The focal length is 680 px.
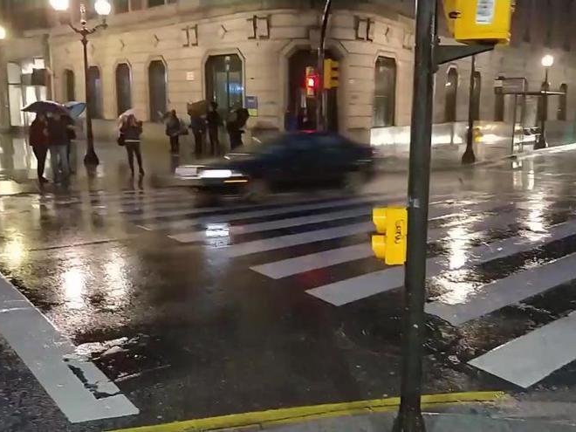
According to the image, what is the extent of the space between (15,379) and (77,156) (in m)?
21.6

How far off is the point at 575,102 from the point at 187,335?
51.6m

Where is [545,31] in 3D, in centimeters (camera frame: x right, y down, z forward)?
(1774, -1267, 4602)

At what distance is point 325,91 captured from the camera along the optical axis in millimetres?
25575

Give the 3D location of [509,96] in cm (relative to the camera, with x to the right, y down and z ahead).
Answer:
(1312, -709, 3974)

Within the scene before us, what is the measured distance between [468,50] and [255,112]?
79.9 ft

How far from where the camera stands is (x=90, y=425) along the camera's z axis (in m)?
4.74

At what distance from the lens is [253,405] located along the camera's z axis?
5.03 m

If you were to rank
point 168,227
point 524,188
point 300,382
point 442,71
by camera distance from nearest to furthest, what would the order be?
point 300,382 → point 168,227 → point 524,188 → point 442,71

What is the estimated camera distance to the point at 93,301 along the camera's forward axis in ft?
25.0

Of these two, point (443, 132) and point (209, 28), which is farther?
point (443, 132)

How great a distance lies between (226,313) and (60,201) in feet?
31.1

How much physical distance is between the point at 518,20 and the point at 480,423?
41981 mm

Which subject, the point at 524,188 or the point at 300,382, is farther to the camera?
the point at 524,188

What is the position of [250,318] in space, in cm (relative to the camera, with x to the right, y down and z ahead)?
(-38, 107, 704)

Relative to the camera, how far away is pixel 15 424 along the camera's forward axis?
4773 mm

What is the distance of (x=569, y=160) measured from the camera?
27.9 metres

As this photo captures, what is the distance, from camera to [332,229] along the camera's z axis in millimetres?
11661

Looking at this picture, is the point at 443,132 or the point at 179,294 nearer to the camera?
the point at 179,294

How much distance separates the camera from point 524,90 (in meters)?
32.4

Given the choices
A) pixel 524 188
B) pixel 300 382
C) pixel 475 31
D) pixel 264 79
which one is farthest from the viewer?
pixel 264 79

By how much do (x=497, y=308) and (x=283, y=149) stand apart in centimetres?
871

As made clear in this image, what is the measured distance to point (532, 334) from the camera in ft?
21.3
